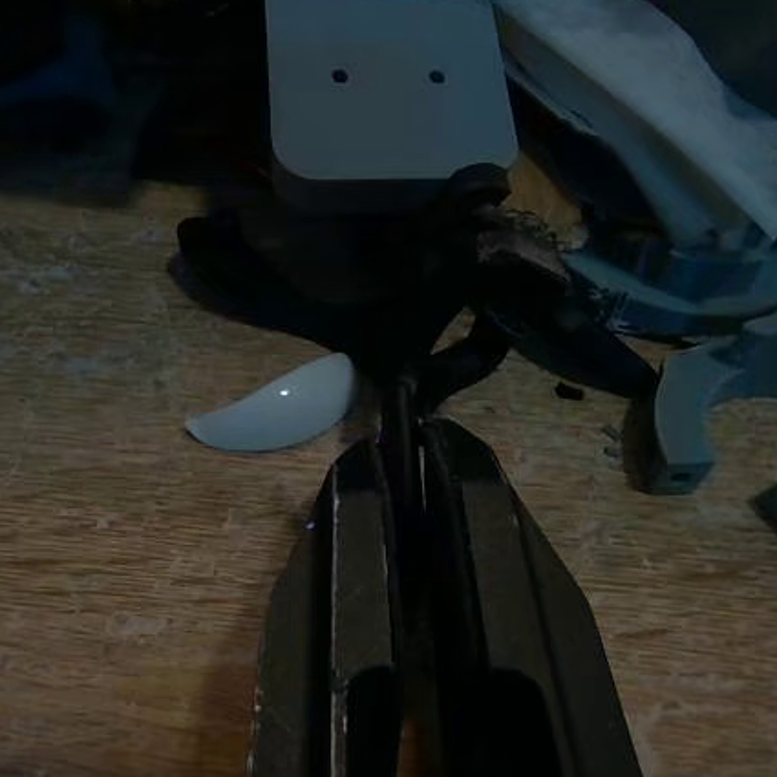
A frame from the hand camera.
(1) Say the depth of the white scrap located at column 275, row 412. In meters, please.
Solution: 0.132 meters.
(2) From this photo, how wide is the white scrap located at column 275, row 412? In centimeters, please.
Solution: 1.2 centimeters.
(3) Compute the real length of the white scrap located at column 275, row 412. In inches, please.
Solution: 1.1 inches.
